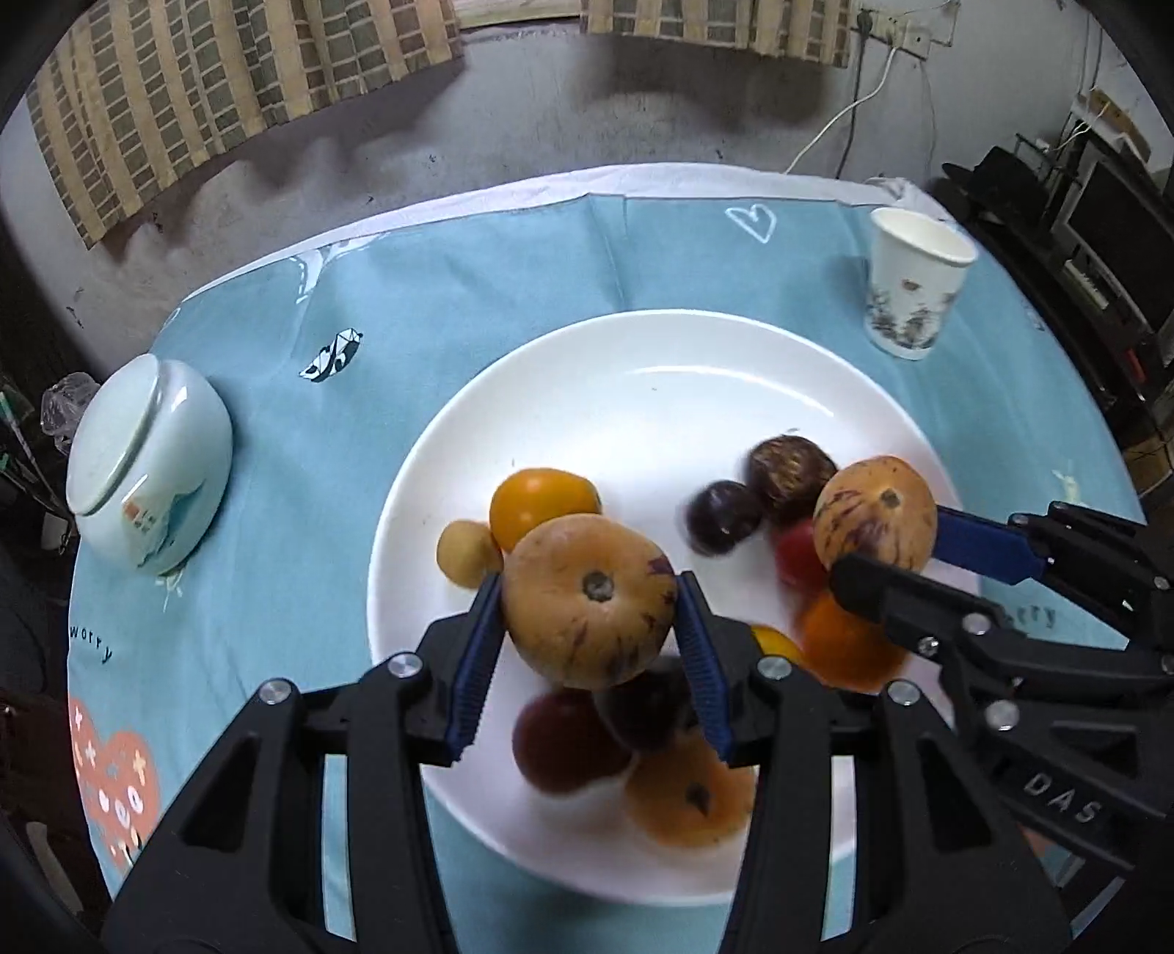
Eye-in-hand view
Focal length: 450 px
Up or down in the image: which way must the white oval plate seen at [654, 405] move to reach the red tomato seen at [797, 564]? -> down
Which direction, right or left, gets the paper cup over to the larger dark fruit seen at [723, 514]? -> left
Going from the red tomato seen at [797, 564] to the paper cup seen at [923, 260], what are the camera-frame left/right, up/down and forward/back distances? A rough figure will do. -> right: 10 cm; up: 15 cm; forward: 2 cm
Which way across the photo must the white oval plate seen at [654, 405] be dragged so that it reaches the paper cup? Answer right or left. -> right
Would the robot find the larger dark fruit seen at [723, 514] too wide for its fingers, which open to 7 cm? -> no
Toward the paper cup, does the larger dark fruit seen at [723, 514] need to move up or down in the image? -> up
